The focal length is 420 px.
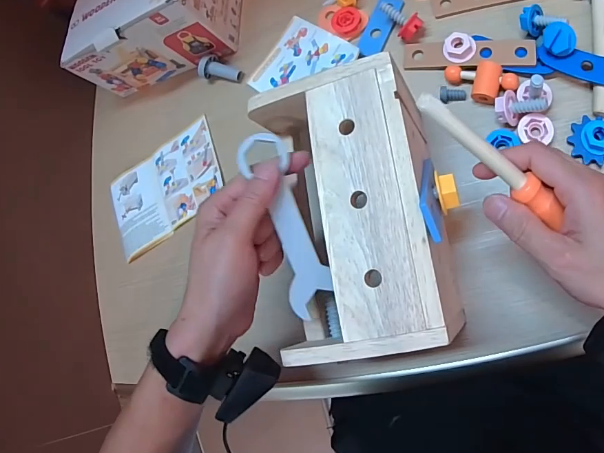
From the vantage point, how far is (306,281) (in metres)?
0.309

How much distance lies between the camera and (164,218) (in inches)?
20.48

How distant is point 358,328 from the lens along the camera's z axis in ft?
0.895

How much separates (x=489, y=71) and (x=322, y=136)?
181 millimetres

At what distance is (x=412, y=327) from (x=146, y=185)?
1.350ft

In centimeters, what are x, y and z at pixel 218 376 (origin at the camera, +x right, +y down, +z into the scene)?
(-6.9, 11.4, 31.0)

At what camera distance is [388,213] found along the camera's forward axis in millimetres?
270

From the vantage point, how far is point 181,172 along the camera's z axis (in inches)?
20.38

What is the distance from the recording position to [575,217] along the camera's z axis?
0.205 meters

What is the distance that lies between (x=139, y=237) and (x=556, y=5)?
570 mm

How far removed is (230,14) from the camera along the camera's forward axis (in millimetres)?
487

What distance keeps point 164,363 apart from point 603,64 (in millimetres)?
451

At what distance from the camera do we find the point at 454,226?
1.197 feet

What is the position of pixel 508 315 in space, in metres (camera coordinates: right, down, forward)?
(0.178, 0.082, 0.335)

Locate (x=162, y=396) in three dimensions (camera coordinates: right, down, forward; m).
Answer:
(-0.111, 0.126, 0.291)

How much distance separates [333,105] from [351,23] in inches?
7.29

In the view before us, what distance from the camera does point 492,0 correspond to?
36.4 cm
